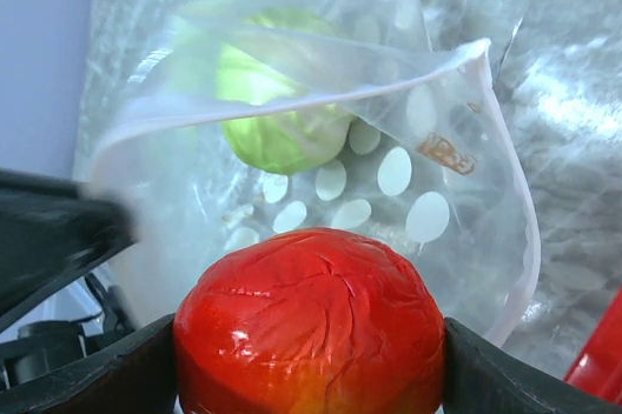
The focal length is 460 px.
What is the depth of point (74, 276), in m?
0.131
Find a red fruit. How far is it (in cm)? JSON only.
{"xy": [305, 325], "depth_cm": 10.5}
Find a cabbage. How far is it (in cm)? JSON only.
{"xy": [289, 138], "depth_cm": 27.0}
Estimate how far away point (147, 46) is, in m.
0.471
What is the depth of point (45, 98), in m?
0.575
